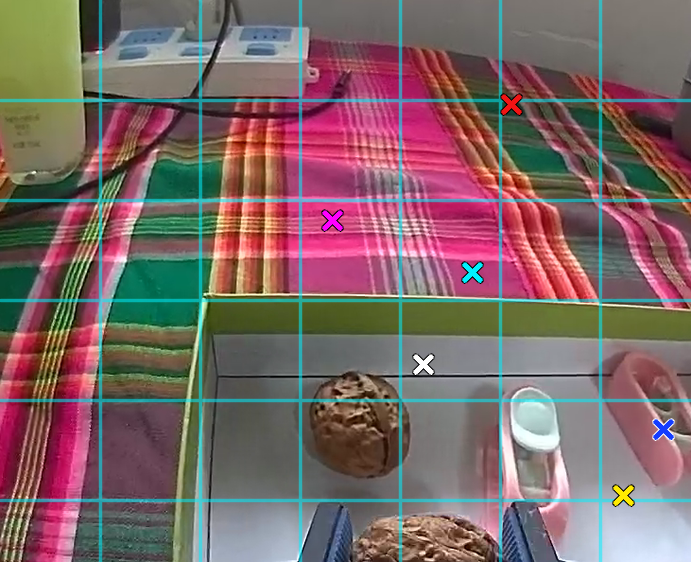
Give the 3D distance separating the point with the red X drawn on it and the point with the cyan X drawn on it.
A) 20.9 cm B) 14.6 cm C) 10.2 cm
A
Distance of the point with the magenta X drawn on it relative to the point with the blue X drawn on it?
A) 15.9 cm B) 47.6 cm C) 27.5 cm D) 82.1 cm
A
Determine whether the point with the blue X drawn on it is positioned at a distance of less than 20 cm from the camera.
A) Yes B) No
A
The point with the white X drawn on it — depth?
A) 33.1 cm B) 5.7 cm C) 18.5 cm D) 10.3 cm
C
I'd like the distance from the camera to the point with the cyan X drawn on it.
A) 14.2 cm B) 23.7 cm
B
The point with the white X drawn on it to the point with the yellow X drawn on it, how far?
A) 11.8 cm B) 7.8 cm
B
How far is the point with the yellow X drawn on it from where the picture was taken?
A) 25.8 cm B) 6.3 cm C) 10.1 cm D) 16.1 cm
D
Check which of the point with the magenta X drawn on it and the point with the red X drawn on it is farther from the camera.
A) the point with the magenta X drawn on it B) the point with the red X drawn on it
B
